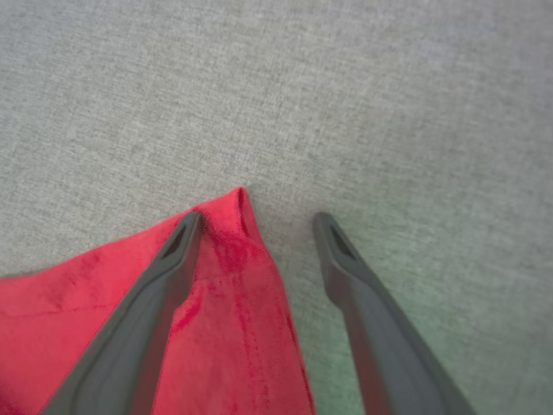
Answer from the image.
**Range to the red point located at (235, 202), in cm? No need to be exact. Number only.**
10

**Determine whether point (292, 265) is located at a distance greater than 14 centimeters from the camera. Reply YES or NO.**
NO

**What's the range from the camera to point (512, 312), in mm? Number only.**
97

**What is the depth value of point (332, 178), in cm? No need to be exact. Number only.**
10

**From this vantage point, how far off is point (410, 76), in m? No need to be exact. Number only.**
0.10

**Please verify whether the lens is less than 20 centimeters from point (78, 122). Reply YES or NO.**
YES

